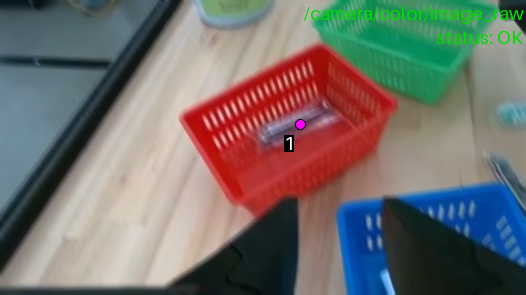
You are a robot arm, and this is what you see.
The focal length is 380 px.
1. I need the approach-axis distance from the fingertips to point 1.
Roughly 254 millimeters.
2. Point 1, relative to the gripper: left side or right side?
Left.
